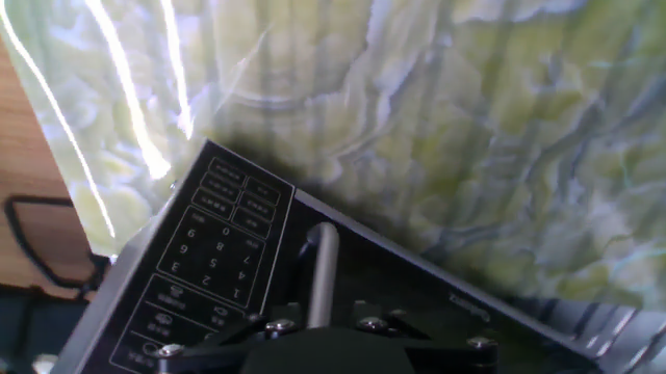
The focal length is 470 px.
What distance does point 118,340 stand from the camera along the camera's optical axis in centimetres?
23.1

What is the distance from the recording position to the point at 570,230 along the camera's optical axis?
1.345 ft

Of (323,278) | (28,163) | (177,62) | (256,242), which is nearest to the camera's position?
(323,278)

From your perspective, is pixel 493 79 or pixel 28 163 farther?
pixel 28 163

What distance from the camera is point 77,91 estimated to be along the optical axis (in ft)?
1.214

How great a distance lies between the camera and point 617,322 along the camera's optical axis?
0.479m

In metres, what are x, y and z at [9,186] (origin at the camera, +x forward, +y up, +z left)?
(1.724, -0.012, 1.191)

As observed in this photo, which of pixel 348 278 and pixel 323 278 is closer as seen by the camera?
pixel 323 278

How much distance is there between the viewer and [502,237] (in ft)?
1.394

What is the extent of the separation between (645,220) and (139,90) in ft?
1.393

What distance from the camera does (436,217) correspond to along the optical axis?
418 millimetres

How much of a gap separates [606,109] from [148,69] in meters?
0.334

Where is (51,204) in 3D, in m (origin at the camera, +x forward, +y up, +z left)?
(1.757, -0.077, 1.057)

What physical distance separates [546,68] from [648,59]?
0.064m

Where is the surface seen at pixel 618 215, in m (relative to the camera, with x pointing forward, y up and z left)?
(0.395, -0.027, -0.236)

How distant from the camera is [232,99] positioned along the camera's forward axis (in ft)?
1.189

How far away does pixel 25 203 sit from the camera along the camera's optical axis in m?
1.770

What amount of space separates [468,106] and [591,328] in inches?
11.91

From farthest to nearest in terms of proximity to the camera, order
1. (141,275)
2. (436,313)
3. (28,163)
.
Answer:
(28,163) > (436,313) > (141,275)

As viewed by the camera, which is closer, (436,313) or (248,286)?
(248,286)

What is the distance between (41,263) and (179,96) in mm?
2020

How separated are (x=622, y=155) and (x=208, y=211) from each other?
12.11 inches

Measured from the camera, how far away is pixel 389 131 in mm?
367
